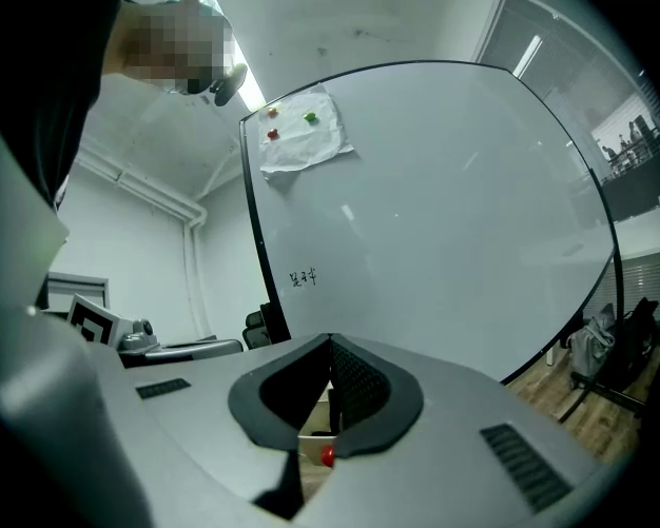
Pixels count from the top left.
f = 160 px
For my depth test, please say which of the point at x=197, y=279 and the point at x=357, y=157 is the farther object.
the point at x=197, y=279
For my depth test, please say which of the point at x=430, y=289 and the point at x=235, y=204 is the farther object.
the point at x=235, y=204
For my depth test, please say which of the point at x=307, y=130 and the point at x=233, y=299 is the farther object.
the point at x=233, y=299
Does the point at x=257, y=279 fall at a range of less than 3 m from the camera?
yes
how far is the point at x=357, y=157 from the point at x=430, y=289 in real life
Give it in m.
roughly 0.27 m
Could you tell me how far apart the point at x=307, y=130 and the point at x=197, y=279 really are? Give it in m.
roughly 2.62 m
